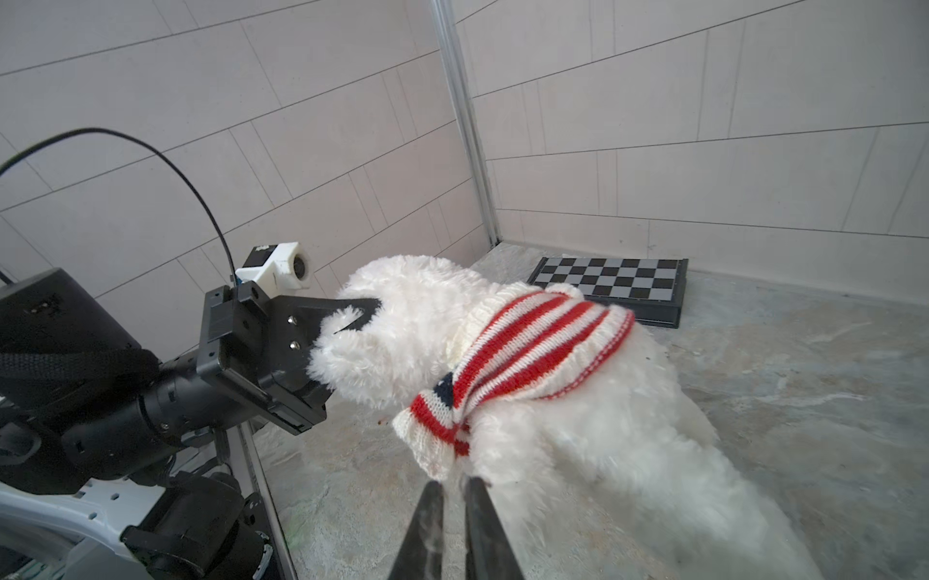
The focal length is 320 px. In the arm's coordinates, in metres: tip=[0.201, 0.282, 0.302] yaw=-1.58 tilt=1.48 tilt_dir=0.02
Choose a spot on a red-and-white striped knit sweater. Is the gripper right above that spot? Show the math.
Red-and-white striped knit sweater: at (546, 341)
Where the gripper would land: below the image
Error right in the image ≈ 0.047 m
Error up in the image ≈ 0.079 m
Image right, in the arm's axes = (cos(yaw), sin(yaw)) = (cos(-1.58), sin(-1.58)) = (-0.009, -1.000)
Image up, in the arm's axes = (-sin(yaw), cos(yaw)) = (1.000, -0.009)
Move = error right × image right + error up × image up = 0.047 × (-0.009, -1.000) + 0.079 × (1.000, -0.009) = (0.079, -0.048) m
New position = tip + move = (0.201, 0.282) + (0.079, -0.048) = (0.280, 0.234) m
Distance to move = √(0.079² + (-0.048)²) = 0.092 m
Lined up (within 0.02 m)? 0.092 ≥ 0.02, so no
